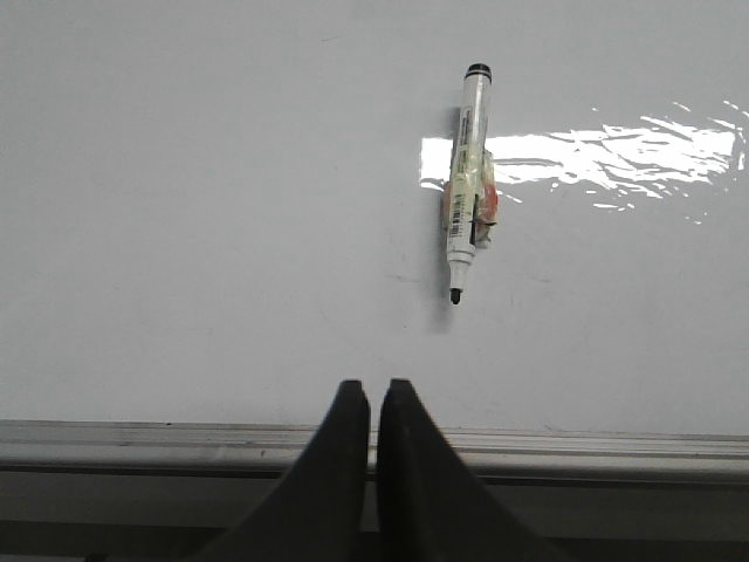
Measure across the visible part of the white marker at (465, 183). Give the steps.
Real span ≈ 1.6 cm
Endpoints: (451, 182), (481, 185)
Span in pixels = √((481 - 451)² + (185 - 182)²) = 30 px
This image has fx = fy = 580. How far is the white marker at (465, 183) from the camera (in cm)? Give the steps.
Distance = focal length · real span / span in pixels = 580 · 1.6 / 30 = 30.9 cm
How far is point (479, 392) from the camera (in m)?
0.292
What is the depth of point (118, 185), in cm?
33.1
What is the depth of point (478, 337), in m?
0.301
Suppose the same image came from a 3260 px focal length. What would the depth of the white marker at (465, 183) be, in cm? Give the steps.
Distance = focal length · real span / span in pixels = 3260 · 1.6 / 30 = 173.9 cm
